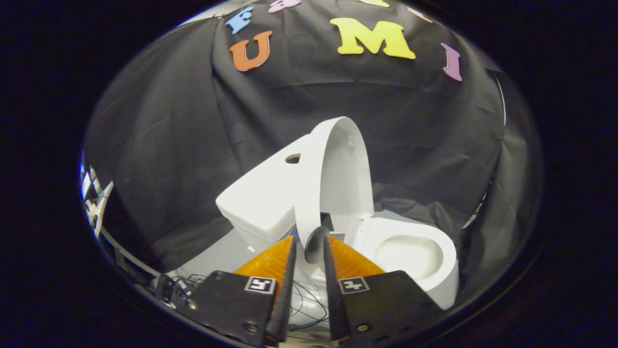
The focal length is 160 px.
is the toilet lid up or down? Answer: The toilet lid is up.
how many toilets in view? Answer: There is one toilet.
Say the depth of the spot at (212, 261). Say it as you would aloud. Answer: Eight hundred thirty-nine millimetres
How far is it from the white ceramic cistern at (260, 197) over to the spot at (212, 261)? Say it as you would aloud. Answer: One thousand one hundred eighty-seven millimetres
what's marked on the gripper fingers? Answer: Each finger has a small square black-and-white marker on it.
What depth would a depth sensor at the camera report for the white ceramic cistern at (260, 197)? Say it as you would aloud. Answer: Two hundred thirty-two millimetres
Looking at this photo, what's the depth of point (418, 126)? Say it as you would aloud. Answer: Six hundred fifty-three millimetres
